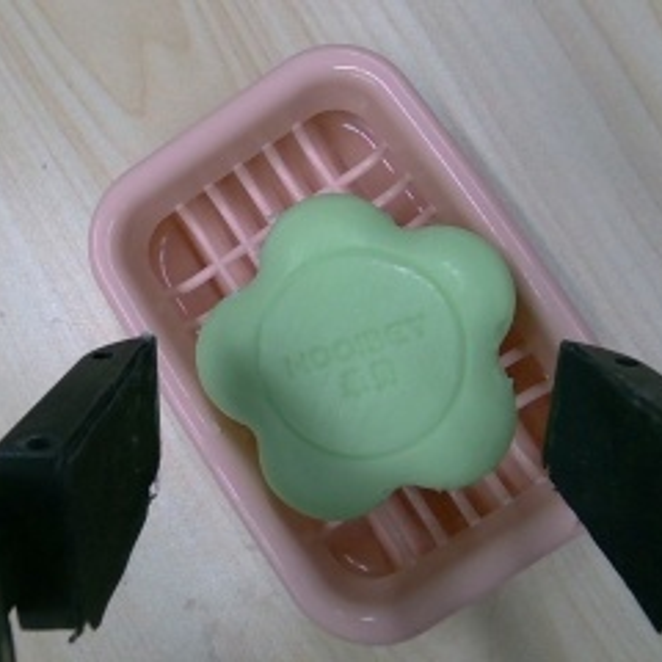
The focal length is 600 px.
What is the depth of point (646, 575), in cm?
7.4
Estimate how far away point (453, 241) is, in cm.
11.4
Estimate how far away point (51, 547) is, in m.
0.067
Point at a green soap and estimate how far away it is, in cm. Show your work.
Location: (348, 365)
Edge pixels: (355, 199), (355, 514)
Apparent size = 514 - 199 = 315 px
Physical size ≈ 6.1 cm
Depth = focal length × physical size / apparent size = 600 × 6.1 / 315 = 11.6 cm
